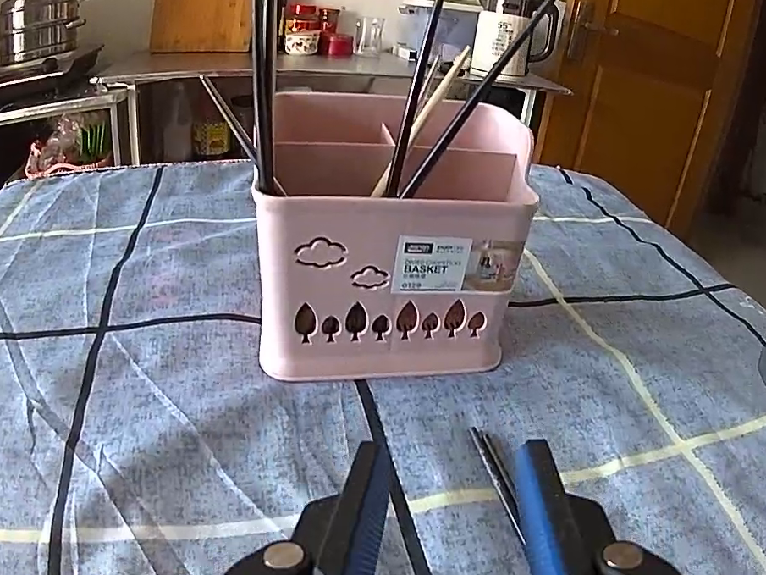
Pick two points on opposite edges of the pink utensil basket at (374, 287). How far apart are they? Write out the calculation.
Physical span: about 13.7 cm
Opposite edges: (258, 237), (526, 237)
Span in the image = 526 - 258 = 268 px
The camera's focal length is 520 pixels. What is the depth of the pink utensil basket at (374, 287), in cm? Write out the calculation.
Distance from the camera = focal length * physical span / span in the image = 520 * 13.7 / 268 = 26.6 cm
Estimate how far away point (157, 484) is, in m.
0.204
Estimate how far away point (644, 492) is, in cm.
24.8
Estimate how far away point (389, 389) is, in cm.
28.7
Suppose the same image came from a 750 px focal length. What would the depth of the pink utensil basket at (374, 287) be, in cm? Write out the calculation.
Distance from the camera = focal length * physical span / span in the image = 750 * 13.7 / 268 = 38.3 cm
